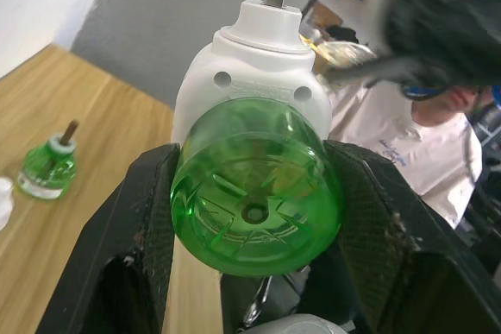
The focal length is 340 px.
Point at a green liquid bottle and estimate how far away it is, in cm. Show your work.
Position in the image: (258, 206)
Edge pixels: (257, 98), (257, 275)
Size in the image = 275 − 98 = 177 px
Physical size ≈ 4.6 cm
Distance = focal length × physical size / size in the image = 340 × 4.6 / 177 = 8.8 cm
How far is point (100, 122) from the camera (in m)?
0.42
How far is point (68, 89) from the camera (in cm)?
43.7
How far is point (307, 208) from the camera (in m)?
0.08
